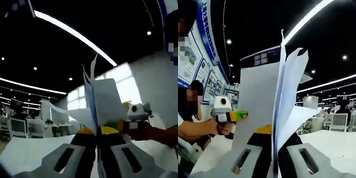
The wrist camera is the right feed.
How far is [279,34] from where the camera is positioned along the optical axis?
73.02 inches

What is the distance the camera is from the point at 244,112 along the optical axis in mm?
189

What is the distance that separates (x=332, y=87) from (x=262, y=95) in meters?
6.034

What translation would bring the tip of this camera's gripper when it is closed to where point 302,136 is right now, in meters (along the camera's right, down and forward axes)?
(0.307, 0.403, 0.471)

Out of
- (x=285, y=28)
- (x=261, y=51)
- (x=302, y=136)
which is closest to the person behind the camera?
(x=302, y=136)

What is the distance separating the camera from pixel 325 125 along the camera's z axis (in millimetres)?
2389

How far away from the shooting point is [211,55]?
6.129 ft

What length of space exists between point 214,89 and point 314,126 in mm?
4748

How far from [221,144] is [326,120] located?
371.9 cm

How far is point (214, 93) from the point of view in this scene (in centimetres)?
292.3

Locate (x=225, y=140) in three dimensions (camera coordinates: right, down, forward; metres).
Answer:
(-0.263, 0.305, 0.350)

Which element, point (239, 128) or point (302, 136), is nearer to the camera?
point (239, 128)

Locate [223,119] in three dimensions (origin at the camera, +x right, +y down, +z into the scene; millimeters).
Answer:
(-130, 88, 192)

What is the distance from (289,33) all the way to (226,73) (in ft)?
12.940

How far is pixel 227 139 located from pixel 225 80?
4.857m

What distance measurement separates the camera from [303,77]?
3112mm

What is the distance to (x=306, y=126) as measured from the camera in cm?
272.6

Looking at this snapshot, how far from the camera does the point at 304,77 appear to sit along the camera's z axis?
312.1cm

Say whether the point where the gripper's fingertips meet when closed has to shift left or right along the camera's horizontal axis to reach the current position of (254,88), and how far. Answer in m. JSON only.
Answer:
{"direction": "left", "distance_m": 0.057}

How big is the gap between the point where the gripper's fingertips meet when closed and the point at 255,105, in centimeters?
8.3

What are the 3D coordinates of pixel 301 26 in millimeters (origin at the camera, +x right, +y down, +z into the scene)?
(670, -1312, 1099)

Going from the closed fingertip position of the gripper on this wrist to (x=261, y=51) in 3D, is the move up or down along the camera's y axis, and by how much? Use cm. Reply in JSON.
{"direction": "up", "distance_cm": 47.1}

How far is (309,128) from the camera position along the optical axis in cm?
291.2

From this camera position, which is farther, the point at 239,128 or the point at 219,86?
the point at 219,86

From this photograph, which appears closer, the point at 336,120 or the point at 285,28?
the point at 336,120

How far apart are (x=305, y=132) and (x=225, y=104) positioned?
3.777 m

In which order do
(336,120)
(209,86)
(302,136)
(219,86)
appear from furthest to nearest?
(219,86), (209,86), (336,120), (302,136)
